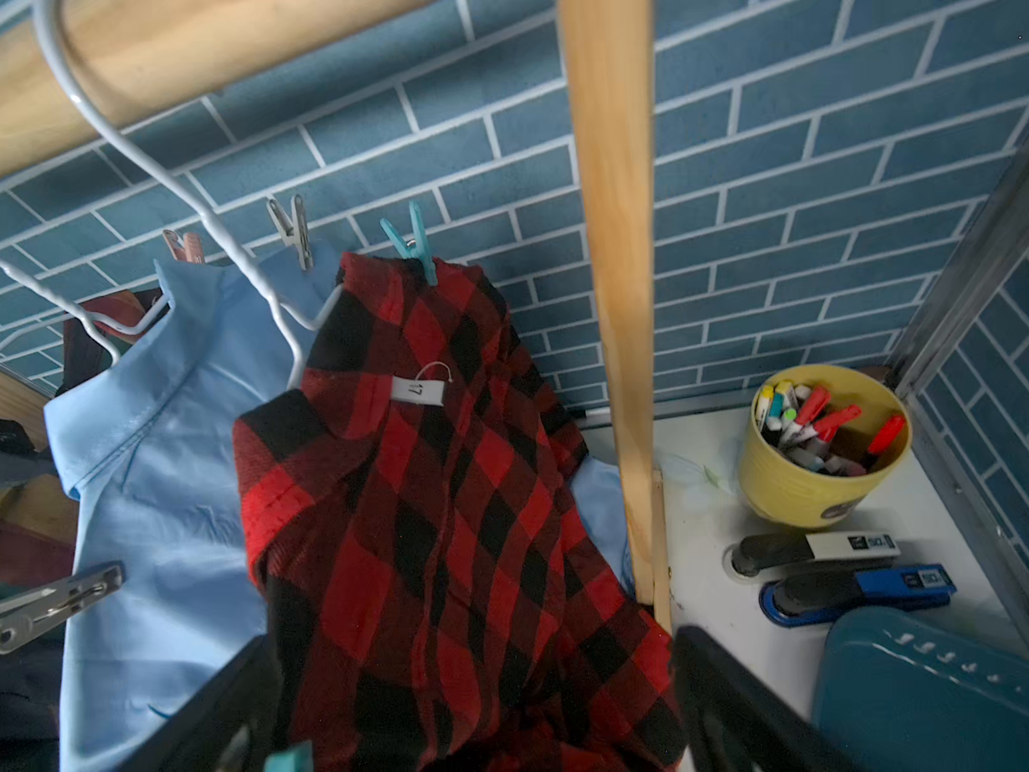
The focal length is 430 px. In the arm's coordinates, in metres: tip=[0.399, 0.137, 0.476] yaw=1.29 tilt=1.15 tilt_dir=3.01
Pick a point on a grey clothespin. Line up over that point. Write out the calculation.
Grey clothespin: pixel (8, 623)
Spot straight below the gripper: (612, 735)
Error right in the picture ≈ -0.203 m
Error up in the picture ≈ 0.022 m
Picture right, in the arm's axes = (cos(yaw), sin(yaw)) = (cos(1.29), sin(1.29)) = (0.277, 0.961)
Picture up, in the arm's axes = (-sin(yaw), cos(yaw)) = (-0.961, 0.277)
Move = error right × picture right + error up × picture up = -0.203 × (0.277, 0.961) + 0.022 × (-0.961, 0.277) = (-0.077, -0.189) m
Target = tip + move = (0.399, 0.137) + (-0.077, -0.189) = (0.322, -0.052) m
Length of the move = √((-0.077)² + (-0.189)²) = 0.204 m
Lined up already (within 0.02 m)? 0.204 ≥ 0.02, so no
